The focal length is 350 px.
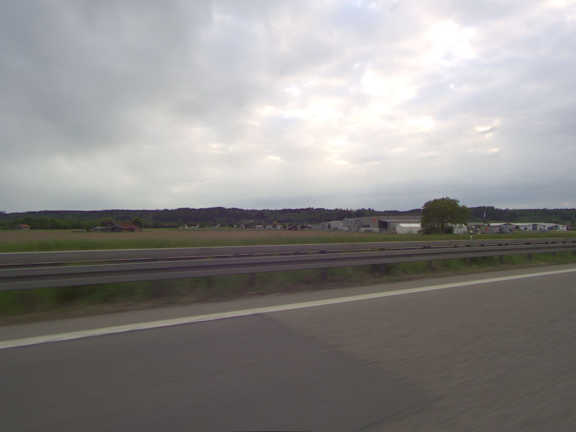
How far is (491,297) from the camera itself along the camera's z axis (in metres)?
7.27

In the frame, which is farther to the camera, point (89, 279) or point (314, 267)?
point (314, 267)

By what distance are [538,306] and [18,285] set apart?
339 inches

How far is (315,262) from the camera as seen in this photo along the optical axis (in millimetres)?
8211

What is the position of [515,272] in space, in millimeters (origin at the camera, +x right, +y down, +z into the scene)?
(6933, 1655, 11090)

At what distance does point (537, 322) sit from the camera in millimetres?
5479

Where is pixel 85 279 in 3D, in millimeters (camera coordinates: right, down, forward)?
(-3286, 990, 5614)

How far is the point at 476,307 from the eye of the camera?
632 cm

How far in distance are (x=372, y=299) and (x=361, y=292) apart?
623mm

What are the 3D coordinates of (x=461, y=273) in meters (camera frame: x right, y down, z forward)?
(5.04, 1.60, 10.51)

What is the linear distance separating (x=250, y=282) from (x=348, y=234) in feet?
82.2

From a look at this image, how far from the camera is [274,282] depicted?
7879mm

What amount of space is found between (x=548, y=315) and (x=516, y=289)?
8.32 feet

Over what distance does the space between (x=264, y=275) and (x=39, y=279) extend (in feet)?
14.2

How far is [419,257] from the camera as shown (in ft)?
32.9

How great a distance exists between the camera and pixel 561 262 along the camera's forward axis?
1372cm

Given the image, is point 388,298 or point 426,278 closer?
point 388,298

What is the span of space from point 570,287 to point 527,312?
3.67m

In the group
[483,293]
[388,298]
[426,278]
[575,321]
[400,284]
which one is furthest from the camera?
[426,278]

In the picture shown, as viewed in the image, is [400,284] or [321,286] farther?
[400,284]

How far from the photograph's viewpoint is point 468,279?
951 centimetres

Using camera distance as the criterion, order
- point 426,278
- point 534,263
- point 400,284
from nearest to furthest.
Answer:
point 400,284, point 426,278, point 534,263

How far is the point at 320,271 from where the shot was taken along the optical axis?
9133 millimetres
